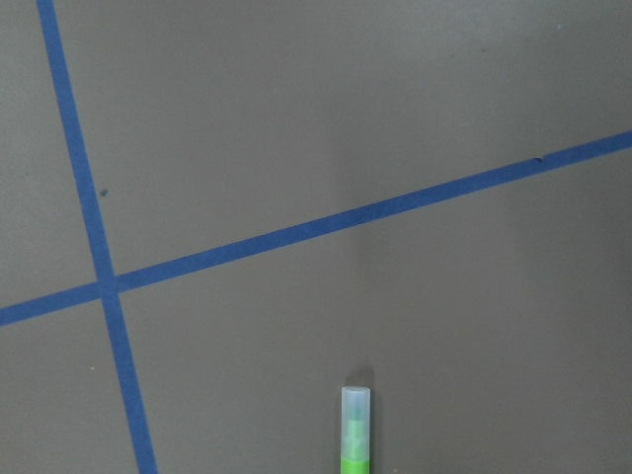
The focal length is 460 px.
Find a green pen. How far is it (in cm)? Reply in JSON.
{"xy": [356, 397], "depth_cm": 24.8}
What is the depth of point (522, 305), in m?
0.269
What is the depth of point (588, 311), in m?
0.269
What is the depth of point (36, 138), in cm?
27.8
